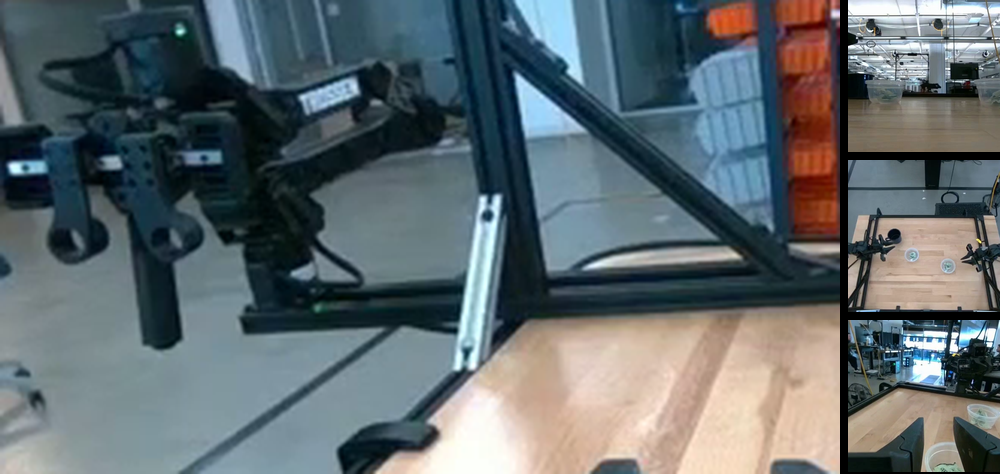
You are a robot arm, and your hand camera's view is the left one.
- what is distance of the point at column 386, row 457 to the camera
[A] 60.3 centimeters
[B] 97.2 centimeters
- [A] 60.3 centimeters
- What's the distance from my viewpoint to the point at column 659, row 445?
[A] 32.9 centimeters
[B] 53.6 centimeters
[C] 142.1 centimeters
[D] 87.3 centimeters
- [B] 53.6 centimeters
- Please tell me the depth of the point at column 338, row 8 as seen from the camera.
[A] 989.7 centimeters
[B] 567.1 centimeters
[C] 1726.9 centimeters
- [B] 567.1 centimeters
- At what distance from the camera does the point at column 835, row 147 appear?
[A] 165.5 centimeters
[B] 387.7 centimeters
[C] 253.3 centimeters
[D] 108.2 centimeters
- [C] 253.3 centimeters
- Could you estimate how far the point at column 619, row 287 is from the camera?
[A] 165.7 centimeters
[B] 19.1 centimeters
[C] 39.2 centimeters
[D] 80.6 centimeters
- [D] 80.6 centimeters
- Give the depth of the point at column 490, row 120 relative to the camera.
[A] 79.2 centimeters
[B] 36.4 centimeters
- [A] 79.2 centimeters
